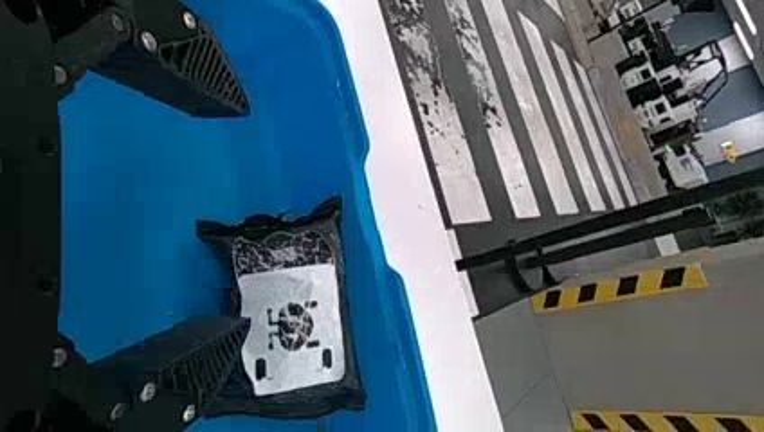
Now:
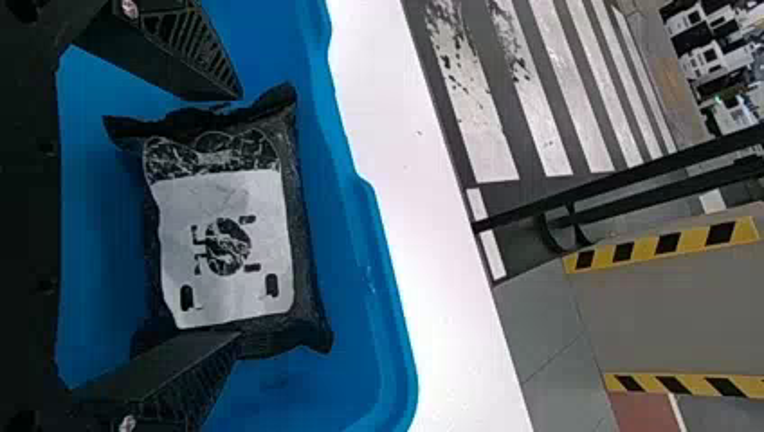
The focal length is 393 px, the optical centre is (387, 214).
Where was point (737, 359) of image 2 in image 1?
[691, 396]
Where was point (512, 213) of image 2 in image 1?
[485, 256]
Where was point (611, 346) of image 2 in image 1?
[578, 384]
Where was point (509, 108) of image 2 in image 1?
[482, 153]
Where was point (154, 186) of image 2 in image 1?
[240, 279]
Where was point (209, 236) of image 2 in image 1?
[281, 318]
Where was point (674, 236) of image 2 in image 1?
[633, 279]
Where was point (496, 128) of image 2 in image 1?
[470, 172]
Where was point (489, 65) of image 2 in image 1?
[464, 113]
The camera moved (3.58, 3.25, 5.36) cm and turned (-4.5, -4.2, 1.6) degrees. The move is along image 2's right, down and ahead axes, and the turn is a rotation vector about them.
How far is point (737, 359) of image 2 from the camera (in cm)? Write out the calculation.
Same point in image 1: (691, 396)
Lens distortion: small
Without the rotation = (691, 396) rotated by (4.5, 4.2, -1.6) degrees = (733, 361)
Parallax in x = 733 - 737 = -4 px, too small to triangulate
Estimated depth ≈ 160.8 cm
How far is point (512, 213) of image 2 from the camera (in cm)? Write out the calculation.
Same point in image 1: (485, 256)
Lens distortion: small
Without the rotation = (485, 256) rotated by (4.5, 4.2, -1.6) degrees = (516, 222)
Parallax in y = 222 - 213 = 9 px, too small to triangulate
Estimated depth ≈ 145.2 cm
